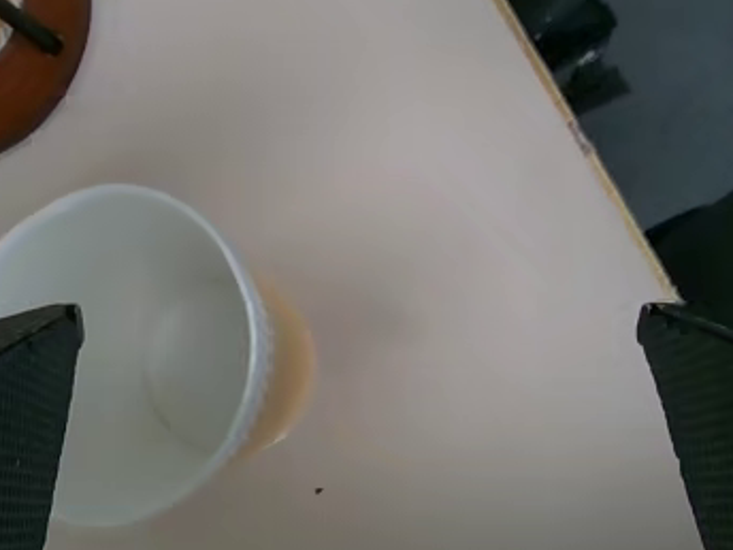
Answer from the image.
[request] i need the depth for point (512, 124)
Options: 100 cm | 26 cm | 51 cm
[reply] 26 cm
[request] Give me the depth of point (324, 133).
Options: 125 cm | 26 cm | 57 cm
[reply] 26 cm
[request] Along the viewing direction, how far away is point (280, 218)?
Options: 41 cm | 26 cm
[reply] 26 cm
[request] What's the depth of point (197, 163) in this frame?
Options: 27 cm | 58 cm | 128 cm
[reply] 27 cm
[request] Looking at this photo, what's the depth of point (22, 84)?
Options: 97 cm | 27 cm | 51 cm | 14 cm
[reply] 27 cm
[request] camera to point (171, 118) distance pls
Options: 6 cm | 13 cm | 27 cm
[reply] 27 cm
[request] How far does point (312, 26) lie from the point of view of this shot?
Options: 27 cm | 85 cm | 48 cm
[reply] 27 cm
